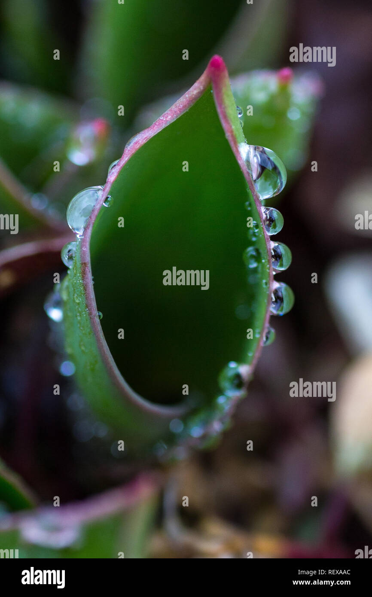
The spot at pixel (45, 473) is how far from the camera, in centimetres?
The camera is 6.9 centimetres from the spot at pixel (45, 473).
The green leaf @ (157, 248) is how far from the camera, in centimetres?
The camera is 5.6 centimetres from the green leaf @ (157, 248).
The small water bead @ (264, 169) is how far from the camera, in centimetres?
The camera is 5.2 centimetres from the small water bead @ (264, 169).
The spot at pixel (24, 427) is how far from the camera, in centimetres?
The camera is 7.0 centimetres from the spot at pixel (24, 427).
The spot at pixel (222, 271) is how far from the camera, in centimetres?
The camera is 5.5 centimetres from the spot at pixel (222, 271).
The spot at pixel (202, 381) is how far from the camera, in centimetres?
The camera is 5.9 centimetres from the spot at pixel (202, 381).
